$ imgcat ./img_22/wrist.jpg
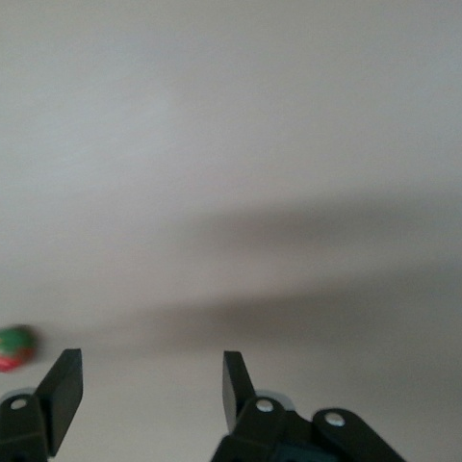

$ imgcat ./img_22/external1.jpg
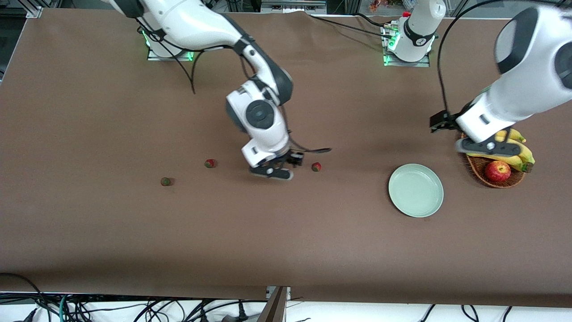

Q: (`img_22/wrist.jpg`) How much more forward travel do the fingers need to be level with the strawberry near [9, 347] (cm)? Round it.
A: around 10 centimetres
